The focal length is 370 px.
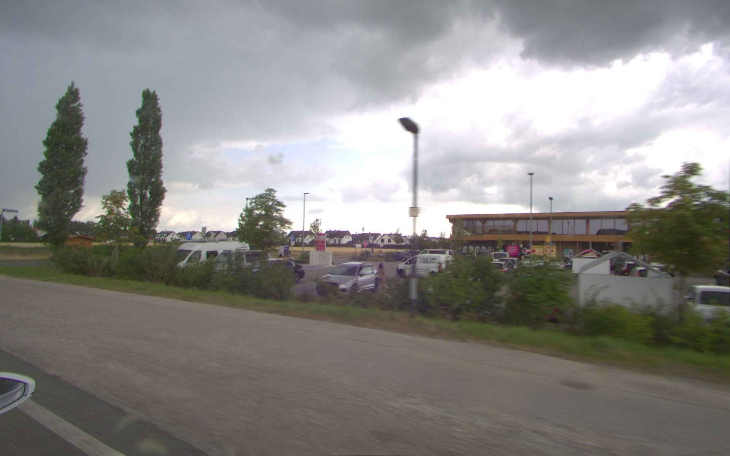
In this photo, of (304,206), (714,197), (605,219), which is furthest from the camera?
(605,219)

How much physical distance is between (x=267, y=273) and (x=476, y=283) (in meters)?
8.06

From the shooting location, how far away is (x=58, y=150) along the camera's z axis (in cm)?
3289

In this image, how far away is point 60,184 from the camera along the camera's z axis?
1311 inches

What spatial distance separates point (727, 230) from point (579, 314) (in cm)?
385

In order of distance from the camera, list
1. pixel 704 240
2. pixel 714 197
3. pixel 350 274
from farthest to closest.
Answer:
1. pixel 350 274
2. pixel 714 197
3. pixel 704 240

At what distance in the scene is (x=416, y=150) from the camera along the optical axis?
798 centimetres

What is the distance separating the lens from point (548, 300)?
29.6 feet

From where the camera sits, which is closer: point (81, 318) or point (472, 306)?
point (81, 318)

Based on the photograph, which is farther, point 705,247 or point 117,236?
point 117,236

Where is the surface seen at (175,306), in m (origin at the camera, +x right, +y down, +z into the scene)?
(-4.96, 1.78, 9.75)

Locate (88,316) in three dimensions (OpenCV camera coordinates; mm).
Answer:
(-5922, 1680, 7993)

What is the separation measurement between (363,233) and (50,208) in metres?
49.7

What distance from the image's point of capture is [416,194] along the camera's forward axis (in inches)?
312

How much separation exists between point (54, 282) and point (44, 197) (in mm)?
25614

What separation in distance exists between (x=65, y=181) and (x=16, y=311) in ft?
104

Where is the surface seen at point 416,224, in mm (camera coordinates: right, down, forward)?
(1079, -218, 7948)

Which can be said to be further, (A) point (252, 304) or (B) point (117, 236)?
(B) point (117, 236)

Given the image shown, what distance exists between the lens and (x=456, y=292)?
1012 centimetres

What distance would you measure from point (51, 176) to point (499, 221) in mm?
65120

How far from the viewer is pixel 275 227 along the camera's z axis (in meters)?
16.8

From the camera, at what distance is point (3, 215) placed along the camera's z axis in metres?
22.8

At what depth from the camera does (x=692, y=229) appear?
28.7ft
